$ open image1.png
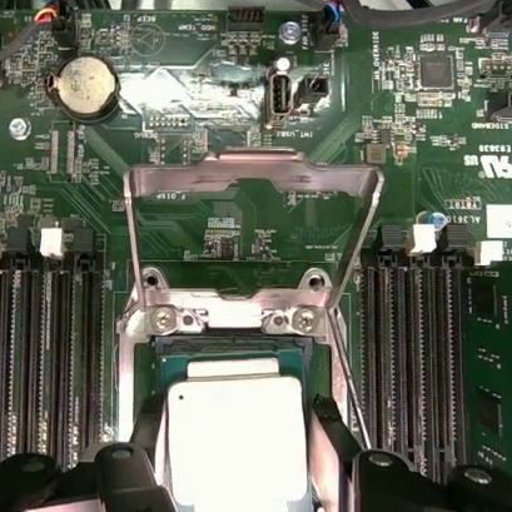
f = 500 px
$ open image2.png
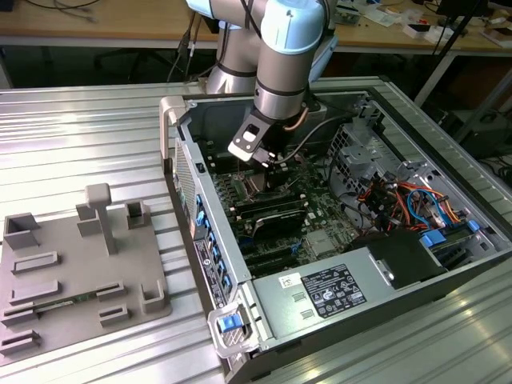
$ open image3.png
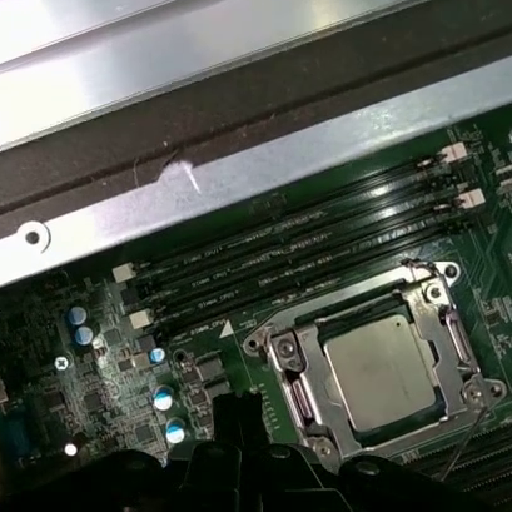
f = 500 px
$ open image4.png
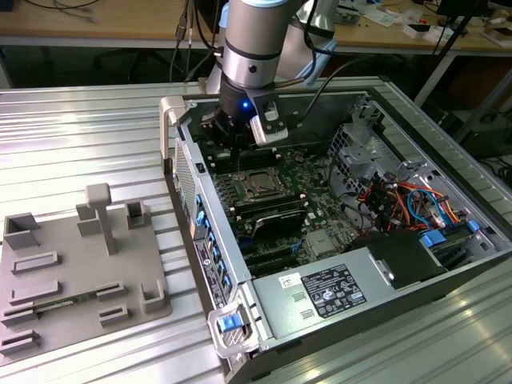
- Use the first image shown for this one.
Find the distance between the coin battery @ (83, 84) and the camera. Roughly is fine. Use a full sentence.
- The coin battery @ (83, 84) appears at a camera distance of 0.17 m.
